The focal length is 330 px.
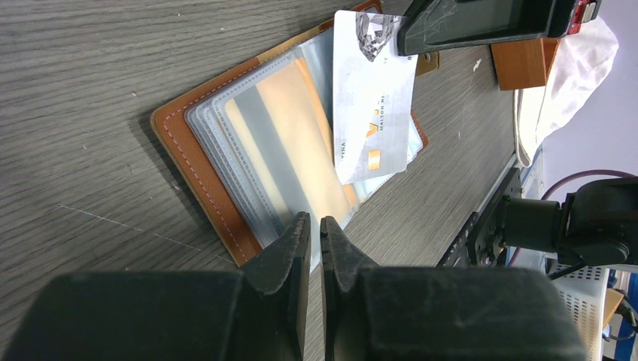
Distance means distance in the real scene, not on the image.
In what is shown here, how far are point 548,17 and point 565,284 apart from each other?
0.766 m

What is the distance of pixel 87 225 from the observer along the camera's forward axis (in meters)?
0.103

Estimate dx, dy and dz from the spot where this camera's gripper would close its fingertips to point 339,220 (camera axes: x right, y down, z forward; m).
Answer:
(0.014, 0.002, 0.024)

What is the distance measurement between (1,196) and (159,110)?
49mm

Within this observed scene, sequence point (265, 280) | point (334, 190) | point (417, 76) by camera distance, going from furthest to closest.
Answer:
point (417, 76) > point (334, 190) > point (265, 280)

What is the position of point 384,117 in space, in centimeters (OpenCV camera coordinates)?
(3.6, -3.6, 18.0)

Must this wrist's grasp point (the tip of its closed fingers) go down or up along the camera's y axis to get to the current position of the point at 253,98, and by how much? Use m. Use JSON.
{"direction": "up", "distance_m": 0.051}

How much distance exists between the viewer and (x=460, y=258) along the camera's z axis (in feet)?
1.130

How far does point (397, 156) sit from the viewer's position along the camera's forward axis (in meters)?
0.194

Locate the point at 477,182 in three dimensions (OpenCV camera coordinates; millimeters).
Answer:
(183, 0, 373)

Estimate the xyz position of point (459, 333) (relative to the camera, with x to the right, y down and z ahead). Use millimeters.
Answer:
(13, 14, 30)

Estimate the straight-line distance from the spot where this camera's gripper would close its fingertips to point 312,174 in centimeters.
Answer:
2.2

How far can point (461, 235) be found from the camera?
0.345 metres

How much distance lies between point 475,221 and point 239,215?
1.074ft

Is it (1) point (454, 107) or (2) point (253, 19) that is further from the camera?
(1) point (454, 107)

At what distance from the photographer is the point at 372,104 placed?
0.571 feet

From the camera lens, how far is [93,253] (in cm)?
10.5

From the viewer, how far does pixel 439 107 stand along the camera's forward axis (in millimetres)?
289

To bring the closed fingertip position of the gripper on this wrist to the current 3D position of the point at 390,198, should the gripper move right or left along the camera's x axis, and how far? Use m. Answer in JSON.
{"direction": "right", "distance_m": 0.055}

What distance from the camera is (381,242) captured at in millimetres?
231

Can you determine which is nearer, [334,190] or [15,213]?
[15,213]

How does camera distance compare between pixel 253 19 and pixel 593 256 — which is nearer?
pixel 253 19

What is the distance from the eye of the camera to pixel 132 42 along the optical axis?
110mm

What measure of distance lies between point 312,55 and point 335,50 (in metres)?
0.011

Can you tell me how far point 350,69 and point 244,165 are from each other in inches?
2.99

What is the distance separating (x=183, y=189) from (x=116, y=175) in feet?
0.078

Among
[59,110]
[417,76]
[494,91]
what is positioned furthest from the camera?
[494,91]
